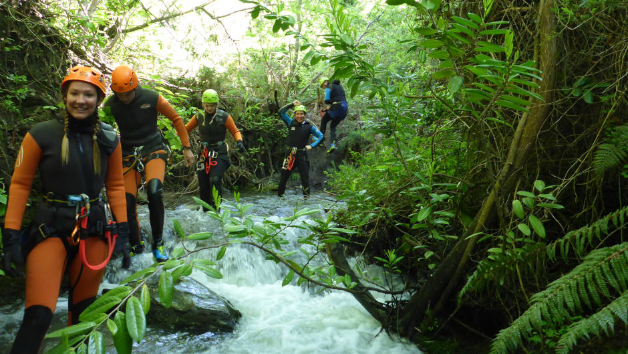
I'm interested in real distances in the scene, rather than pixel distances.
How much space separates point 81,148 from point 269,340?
2.67 m

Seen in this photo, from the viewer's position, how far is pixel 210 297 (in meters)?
4.50

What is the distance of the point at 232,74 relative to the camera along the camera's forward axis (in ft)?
38.5

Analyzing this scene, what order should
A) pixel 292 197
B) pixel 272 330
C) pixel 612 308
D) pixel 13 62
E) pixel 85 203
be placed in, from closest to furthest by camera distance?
pixel 612 308 → pixel 85 203 → pixel 272 330 → pixel 13 62 → pixel 292 197

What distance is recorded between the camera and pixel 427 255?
2.93 metres

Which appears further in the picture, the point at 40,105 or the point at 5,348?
the point at 40,105

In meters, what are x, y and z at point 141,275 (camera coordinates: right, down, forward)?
(-0.62, 0.35, 1.35)

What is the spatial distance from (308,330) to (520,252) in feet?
9.08

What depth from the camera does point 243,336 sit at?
13.5 feet

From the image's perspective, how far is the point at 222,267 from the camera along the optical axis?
5.89 metres

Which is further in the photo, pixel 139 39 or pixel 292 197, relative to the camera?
pixel 292 197

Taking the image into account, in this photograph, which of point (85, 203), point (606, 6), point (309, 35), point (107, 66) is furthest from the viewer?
point (309, 35)

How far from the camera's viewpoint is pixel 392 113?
8.85 ft

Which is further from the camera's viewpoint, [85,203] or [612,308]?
[85,203]

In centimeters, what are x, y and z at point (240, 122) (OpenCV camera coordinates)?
(-240, -178, 1216)

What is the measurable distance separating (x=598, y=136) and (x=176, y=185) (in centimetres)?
968

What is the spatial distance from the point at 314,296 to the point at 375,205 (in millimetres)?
2060

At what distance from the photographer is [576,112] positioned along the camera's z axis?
8.09ft

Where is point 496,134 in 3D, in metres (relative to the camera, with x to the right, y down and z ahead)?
(1.36, -0.32, 2.80)

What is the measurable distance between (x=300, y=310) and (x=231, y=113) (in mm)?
8365

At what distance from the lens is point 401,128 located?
2.86 metres

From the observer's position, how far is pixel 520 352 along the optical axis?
2652mm

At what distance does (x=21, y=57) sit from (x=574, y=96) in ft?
22.4
